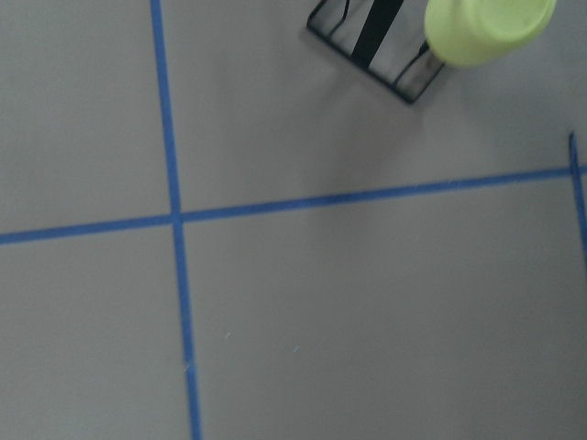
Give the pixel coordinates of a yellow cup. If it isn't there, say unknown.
x=486, y=27
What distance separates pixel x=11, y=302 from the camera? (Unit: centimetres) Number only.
38.6
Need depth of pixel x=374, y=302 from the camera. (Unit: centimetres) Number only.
41.0
